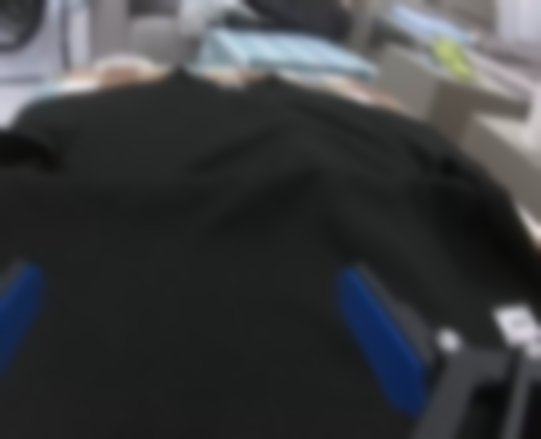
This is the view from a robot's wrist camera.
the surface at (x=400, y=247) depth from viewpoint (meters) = 0.408
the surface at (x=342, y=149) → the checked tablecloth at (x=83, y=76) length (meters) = 0.571
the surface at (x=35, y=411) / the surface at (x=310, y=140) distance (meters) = 0.535
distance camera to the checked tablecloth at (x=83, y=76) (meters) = 0.659
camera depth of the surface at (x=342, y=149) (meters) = 0.586
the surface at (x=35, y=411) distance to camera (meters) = 0.187
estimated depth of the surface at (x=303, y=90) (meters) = 0.782
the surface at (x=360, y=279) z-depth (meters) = 0.117
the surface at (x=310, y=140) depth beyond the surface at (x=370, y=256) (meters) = 0.196
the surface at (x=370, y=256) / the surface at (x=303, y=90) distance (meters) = 0.517
